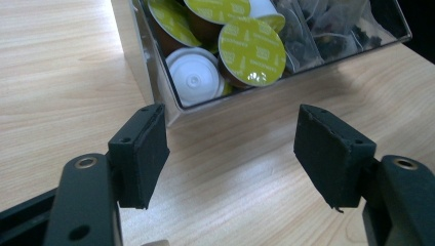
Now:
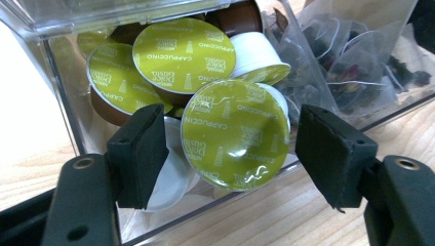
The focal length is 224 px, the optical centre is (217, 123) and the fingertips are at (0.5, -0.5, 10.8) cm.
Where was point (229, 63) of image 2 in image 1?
[246, 8]
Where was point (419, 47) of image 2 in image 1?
[374, 21]
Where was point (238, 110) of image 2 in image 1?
[254, 37]
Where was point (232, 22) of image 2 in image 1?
out of view
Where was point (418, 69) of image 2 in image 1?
[373, 35]
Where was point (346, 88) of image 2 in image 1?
[323, 40]
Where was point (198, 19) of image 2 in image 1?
out of view
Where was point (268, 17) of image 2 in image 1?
out of view
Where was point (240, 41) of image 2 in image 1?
out of view
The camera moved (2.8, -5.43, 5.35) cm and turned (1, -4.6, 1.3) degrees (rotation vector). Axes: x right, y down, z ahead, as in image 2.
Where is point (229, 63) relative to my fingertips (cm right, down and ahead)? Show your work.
In image 1: (246, 8)
Lens distortion: small
Corrected for the turn = (246, 8) rotated by (-1, 4.6, -1.3) degrees = (262, 11)
Parallax in y = 11 - 63 = -52 px
Pixels from centre = 11 - 123 = -112 px
Depth = (focal length × move down - pixels from centre × move ahead) / parallax = (224 × (-5.43) - (-112) × 5.35) / (-52) = (-1216.32 - (-599.2)) / (-52) = -617.12 / (-52) = 11.9 cm
Right of the camera = (x - centre x) × depth / focal length = (229 - 217) × 11.9 / 224 = 0.6 cm
Down from the camera = (y - centre y) × depth / focal length = (63 - 123) × 11.9 / 224 = -3.2 cm
From the fingertips = (right, down, depth) - fingertips = (0.6, -3.2, 11.9) - (0.5, -0.5, 10.8) = (0.1, -2.7, 1.1) cm
Between the fingers? no
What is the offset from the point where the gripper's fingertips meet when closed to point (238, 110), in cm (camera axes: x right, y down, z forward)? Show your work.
In image 1: (254, 37)
Lens distortion: small
Corrected for the turn = (254, 37) rotated by (-1, 4.6, -1.3) degrees = (270, 39)
Parallax in y = 39 - 110 = -71 px
Pixels from centre = 39 - 123 = -84 px
Depth = (focal length × move down - pixels from centre × move ahead) / parallax = (224 × (-5.43) - (-84) × 5.35) / (-71) = (-1216.32 - (-449.4)) / (-71) = -766.92 / (-71) = 10.8 cm
Right of the camera = (x - centre x) × depth / focal length = (238 - 217) × 10.8 / 224 = 1.0 cm
Down from the camera = (y - centre y) × depth / focal length = (110 - 123) × 10.8 / 224 = -0.6 cm
From the fingertips = (right, down, depth) - fingertips = (1.0, -0.6, 10.8) - (0.5, -0.5, 10.8) = (0.5, -0.1, 0.0) cm
Between the fingers? yes
